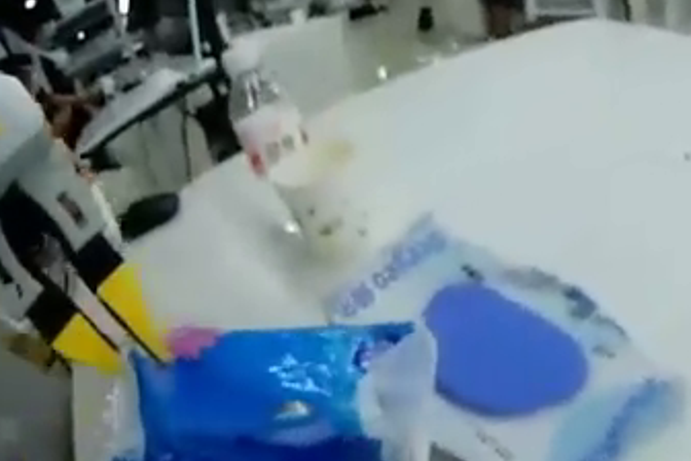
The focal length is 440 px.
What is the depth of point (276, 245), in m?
0.39
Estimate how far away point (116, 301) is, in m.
0.16
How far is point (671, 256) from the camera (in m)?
0.27
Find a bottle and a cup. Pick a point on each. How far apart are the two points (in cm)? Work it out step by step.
Bottle: pixel (262, 114), depth ≈ 32.3 cm
Cup: pixel (313, 178), depth ≈ 29.8 cm
Gap across the image ≈ 8.3 cm
Depth gap = 32.3 - 29.8 = 2.5 cm
Straight-line distance = √(gap across the image² + depth gap²) = √(8.3² + 2.5²) = 8.7 cm
